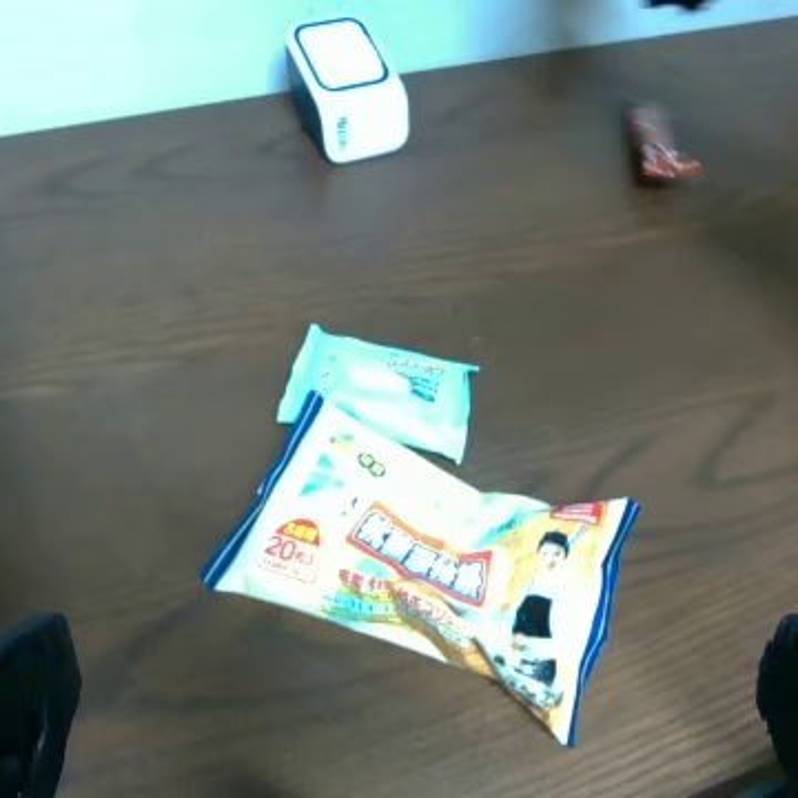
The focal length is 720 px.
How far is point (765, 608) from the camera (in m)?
0.43
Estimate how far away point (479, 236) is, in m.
0.63
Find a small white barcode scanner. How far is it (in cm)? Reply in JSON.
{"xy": [346, 85], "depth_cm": 65.0}
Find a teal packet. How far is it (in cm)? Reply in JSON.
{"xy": [400, 389], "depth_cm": 51.1}
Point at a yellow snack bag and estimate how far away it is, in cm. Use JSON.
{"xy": [459, 573], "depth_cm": 41.4}
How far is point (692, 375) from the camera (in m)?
0.54
